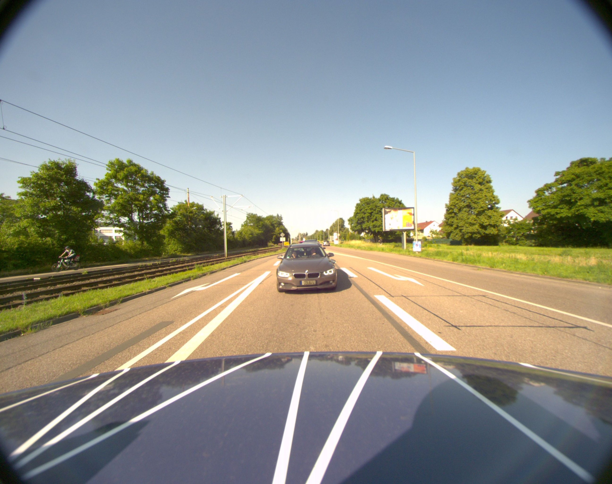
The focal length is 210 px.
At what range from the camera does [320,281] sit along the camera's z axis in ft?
18.5

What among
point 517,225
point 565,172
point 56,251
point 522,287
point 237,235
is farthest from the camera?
point 237,235

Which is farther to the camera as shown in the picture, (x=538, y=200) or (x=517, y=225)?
(x=517, y=225)

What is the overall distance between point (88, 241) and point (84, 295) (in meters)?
16.5

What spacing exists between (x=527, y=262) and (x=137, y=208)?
36.6 meters

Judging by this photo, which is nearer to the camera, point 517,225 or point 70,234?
point 70,234

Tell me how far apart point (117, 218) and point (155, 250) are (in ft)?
17.4

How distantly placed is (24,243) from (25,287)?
9.71 meters

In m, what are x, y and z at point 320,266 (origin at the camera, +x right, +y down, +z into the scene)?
(0.40, 0.66, 6.45)

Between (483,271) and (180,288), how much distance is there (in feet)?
47.0

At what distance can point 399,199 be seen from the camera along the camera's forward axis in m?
61.4

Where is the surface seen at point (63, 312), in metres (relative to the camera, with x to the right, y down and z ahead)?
(-6.22, 1.74, 5.49)

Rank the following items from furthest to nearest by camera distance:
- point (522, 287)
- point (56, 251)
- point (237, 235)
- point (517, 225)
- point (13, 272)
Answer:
point (237, 235), point (517, 225), point (56, 251), point (13, 272), point (522, 287)

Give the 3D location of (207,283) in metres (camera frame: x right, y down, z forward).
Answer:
(-4.35, 1.72, 9.39)

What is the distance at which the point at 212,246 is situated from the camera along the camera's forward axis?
137 feet

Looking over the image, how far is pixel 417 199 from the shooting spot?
19689 millimetres

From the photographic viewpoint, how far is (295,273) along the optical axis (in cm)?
589

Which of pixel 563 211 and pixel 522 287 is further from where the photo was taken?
pixel 563 211

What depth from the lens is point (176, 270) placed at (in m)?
15.2

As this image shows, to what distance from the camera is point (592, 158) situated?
1020 inches

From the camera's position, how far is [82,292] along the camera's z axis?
9178 millimetres

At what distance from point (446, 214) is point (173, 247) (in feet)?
162

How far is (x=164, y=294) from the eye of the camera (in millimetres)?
7677
